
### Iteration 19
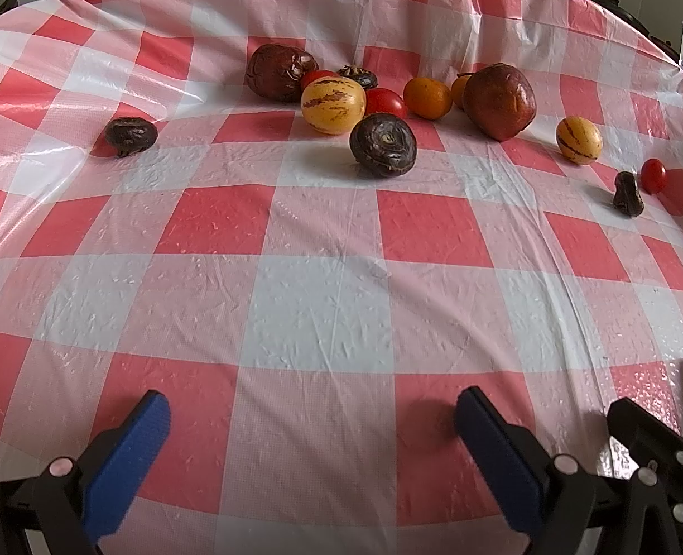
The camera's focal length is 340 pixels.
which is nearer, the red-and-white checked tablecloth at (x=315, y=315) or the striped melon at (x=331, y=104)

Checking the red-and-white checked tablecloth at (x=315, y=315) against the striped melon at (x=331, y=104), the one with less depth is the red-and-white checked tablecloth.

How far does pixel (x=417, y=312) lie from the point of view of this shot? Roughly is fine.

The picture puts pixel (x=417, y=312) at a depth of 139mm.

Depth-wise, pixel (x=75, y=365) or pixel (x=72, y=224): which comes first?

Between pixel (x=72, y=224) and pixel (x=75, y=365), the nearer to the camera turns out to be pixel (x=75, y=365).


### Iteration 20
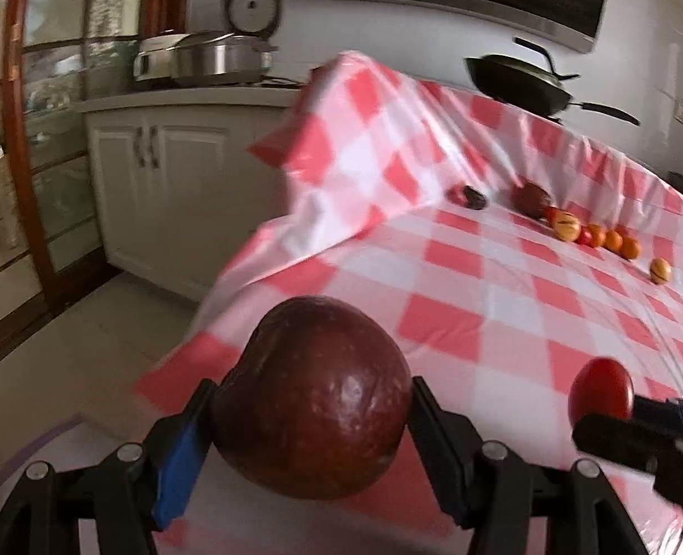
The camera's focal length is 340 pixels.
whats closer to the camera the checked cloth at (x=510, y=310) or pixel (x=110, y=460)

From the camera's viewpoint, the closer of the checked cloth at (x=510, y=310) and pixel (x=110, y=460) is pixel (x=110, y=460).

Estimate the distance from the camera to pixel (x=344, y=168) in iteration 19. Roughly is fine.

Pixel (x=344, y=168) in iteration 19 appears at a camera distance of 205mm.

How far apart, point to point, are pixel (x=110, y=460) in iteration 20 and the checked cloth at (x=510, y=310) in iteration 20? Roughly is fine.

In the real scene, pixel (x=110, y=460) in iteration 20 and the checked cloth at (x=510, y=310) in iteration 20 are separated by 270mm, point to point.

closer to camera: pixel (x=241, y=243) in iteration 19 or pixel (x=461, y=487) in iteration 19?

Of pixel (x=241, y=243) in iteration 19 and pixel (x=461, y=487) in iteration 19, the camera is closer to pixel (x=461, y=487) in iteration 19.

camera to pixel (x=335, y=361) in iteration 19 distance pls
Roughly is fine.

Seen from the camera, pixel (x=335, y=361) in iteration 19 lies at a depth of 123mm.

